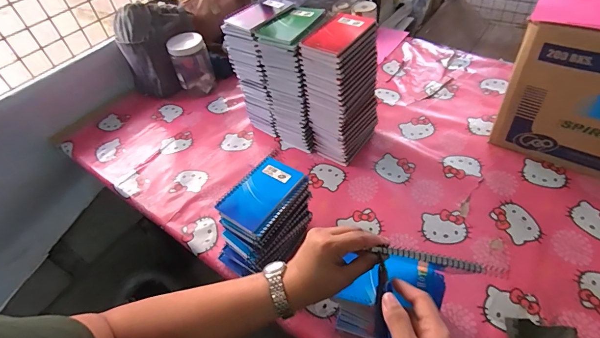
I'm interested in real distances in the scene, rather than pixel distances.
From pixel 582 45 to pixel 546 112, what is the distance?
0.454 feet

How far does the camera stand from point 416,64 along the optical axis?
3.293ft

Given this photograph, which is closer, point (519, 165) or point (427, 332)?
point (427, 332)

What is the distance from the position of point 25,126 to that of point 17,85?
0.098 meters

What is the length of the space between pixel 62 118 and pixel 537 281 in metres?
1.126

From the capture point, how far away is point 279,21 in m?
0.694

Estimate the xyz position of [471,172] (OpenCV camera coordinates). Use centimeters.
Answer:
(36.1, 0.7, 72.1)

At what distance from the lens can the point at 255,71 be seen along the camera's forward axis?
0.750 meters

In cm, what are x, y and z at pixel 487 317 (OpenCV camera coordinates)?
(29.1, 22.9, 54.0)

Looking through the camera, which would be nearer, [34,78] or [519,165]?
[519,165]

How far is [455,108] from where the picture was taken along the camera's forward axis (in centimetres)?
85.6

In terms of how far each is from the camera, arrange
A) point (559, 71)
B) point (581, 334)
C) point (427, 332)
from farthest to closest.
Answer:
point (559, 71)
point (581, 334)
point (427, 332)

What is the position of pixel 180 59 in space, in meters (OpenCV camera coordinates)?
(-0.320, -0.295, 0.934)

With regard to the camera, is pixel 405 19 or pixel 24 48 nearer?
pixel 24 48

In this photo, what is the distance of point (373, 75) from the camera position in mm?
706

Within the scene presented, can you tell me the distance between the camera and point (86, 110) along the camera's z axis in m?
0.970

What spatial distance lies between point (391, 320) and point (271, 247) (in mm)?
265

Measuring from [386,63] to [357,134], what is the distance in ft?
1.190

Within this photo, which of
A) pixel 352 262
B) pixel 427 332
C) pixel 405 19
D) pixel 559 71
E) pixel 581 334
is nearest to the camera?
pixel 427 332

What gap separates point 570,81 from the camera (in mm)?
577

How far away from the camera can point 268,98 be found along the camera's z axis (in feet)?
2.544

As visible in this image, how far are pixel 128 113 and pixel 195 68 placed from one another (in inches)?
8.87

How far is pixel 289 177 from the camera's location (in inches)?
22.82
